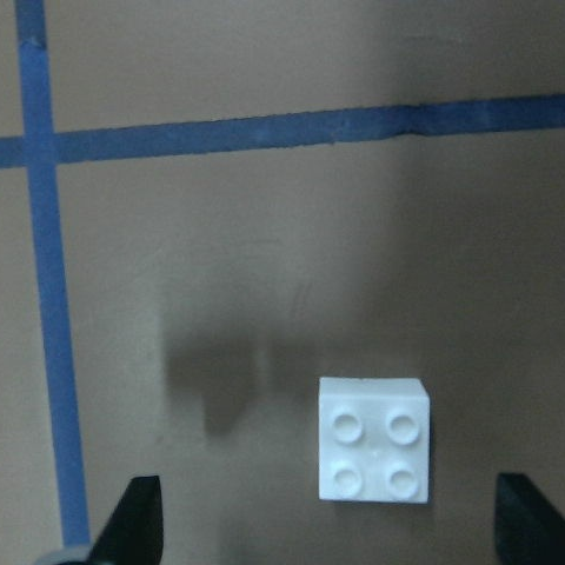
How far sideways, vertically and forward or back is the block from the tool tip? Round it. Reply in plain English. -> The move is 1 cm right, 2 cm up and 0 cm forward.
